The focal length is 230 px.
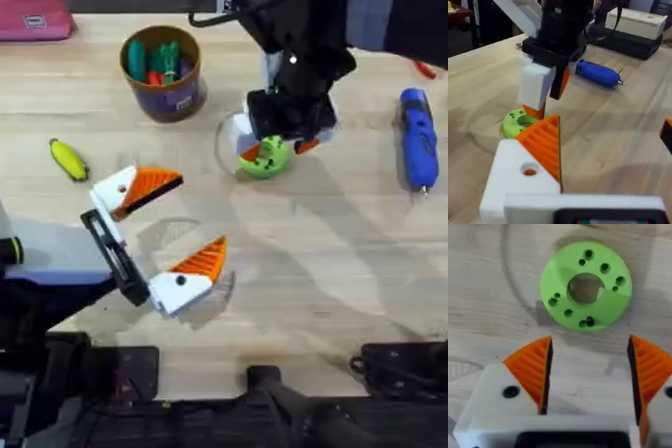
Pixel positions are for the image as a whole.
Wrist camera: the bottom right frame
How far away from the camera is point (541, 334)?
0.27 metres

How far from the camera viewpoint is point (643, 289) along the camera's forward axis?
9.10 inches

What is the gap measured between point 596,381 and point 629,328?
87 mm

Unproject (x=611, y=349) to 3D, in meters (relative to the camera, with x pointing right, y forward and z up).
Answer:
(0.062, 0.271, -0.016)

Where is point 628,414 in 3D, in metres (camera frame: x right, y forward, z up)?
(0.099, 0.320, -0.113)

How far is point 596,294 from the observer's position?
9.38 inches

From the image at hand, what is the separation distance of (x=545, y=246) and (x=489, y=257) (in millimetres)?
58

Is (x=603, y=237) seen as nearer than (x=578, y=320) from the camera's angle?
Yes

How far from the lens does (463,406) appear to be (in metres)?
0.35

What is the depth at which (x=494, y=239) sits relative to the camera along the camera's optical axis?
8.93 inches

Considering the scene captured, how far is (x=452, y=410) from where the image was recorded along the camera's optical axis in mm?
354

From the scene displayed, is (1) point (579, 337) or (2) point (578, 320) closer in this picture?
(2) point (578, 320)

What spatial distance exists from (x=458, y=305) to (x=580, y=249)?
15.2 cm

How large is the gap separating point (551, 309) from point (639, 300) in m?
0.09

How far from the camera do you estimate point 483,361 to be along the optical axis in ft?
0.99

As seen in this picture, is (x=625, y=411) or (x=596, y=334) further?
(x=625, y=411)

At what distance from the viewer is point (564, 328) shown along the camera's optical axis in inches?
10.41
